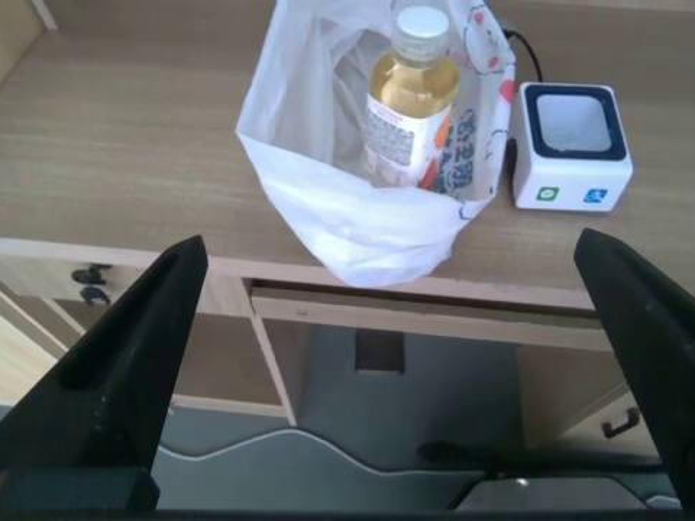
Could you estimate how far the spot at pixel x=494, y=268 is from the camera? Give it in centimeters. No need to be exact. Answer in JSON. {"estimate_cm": 42}
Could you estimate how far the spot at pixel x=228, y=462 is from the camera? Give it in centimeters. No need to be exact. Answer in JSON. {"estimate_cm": 97}
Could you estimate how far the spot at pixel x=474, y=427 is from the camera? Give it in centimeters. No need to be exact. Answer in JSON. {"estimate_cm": 102}
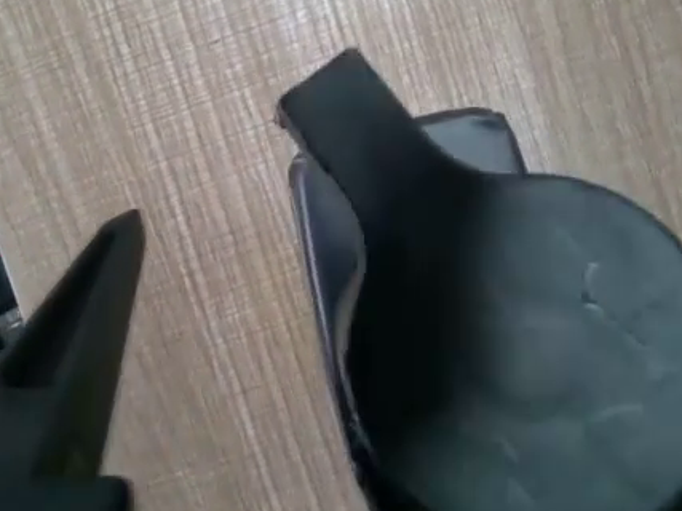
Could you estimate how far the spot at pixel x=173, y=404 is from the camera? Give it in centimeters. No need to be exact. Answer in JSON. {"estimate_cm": 18}
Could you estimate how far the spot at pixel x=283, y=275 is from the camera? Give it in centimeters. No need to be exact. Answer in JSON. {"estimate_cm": 18}
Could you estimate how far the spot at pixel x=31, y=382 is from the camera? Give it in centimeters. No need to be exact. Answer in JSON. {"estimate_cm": 7}
